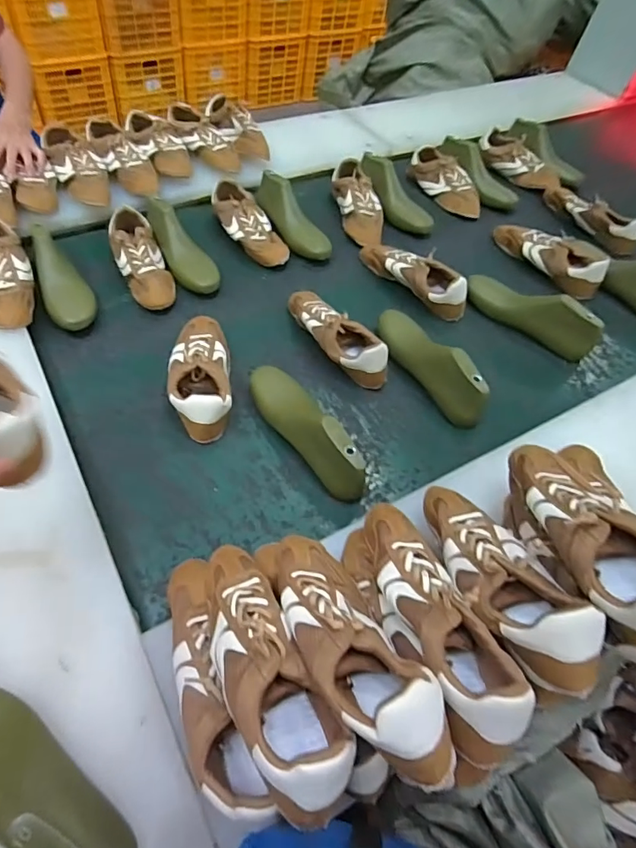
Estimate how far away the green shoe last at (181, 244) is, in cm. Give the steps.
Opposite edges: (145, 200), (215, 293)
True size parallel to the image plane ≈ 23.8 cm
Size in the image = sqrt((215 - 145)^2 + (293 - 200)^2) = 116 px
Focal length ≈ 470 px
Distance = focal length * true size / size in the image = 470 * 23.8 / 116 = 96.4 cm
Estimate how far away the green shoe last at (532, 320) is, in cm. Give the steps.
Opposite edges: (470, 276), (596, 345)
True size parallel to the image plane ≈ 27.9 cm
Size in the image = sqrt((596 - 470)^2 + (345 - 276)^2) = 144 px
Distance = focal length * true size / size in the image = 470 * 27.9 / 144 = 91.1 cm
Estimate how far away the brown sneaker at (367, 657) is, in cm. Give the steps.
Opposite edges: (273, 559), (454, 773)
True size parallel to the image plane ≈ 26.6 cm
Size in the image = sqrt((454 - 273)^2 + (773 - 559)^2) = 280 px
Distance = focal length * true size / size in the image = 470 * 26.6 / 280 = 44.6 cm
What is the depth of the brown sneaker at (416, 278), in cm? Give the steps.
Opposite edges: (363, 247), (464, 314)
True size parallel to the image plane ≈ 25.0 cm
Size in the image = sqrt((464 - 363)^2 + (314 - 247)^2) = 121 px
Distance = focal length * true size / size in the image = 470 * 25.0 / 121 = 97.1 cm
